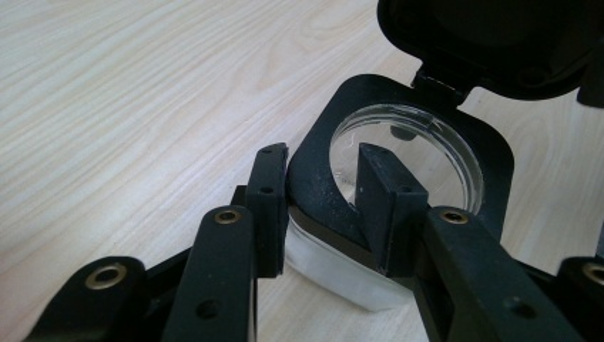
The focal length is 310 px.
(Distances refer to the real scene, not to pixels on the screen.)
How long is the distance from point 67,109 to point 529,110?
0.34 metres

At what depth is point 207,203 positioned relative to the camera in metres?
0.18

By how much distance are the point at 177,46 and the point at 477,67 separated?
21.4cm

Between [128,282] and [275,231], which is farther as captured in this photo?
[275,231]

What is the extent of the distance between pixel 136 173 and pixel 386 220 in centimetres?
16.3

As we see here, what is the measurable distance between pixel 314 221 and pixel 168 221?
0.381ft

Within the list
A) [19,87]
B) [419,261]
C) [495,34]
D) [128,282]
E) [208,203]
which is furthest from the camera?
[19,87]

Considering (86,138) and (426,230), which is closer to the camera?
(426,230)

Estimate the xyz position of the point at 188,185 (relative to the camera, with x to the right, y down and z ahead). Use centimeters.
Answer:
(-6.8, 0.9, 18.7)

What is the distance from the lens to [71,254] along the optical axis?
16.1cm

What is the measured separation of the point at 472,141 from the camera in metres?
0.12

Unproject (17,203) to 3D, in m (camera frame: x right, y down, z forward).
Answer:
(-0.158, 0.018, 0.171)

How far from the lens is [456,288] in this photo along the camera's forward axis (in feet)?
0.19

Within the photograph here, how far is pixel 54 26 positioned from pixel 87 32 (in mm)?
25

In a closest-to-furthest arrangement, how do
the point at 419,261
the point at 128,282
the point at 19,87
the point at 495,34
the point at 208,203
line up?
the point at 128,282 < the point at 419,261 < the point at 495,34 < the point at 208,203 < the point at 19,87

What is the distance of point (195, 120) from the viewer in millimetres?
210

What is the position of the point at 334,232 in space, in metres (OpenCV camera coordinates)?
(0.009, 0.018, 0.090)

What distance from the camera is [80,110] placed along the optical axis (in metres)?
0.20

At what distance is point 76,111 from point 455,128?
227 mm

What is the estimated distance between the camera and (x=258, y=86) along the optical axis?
232 mm

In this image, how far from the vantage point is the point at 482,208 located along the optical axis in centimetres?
10.2

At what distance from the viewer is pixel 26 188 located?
6.88 inches

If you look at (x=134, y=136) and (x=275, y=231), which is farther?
(x=134, y=136)
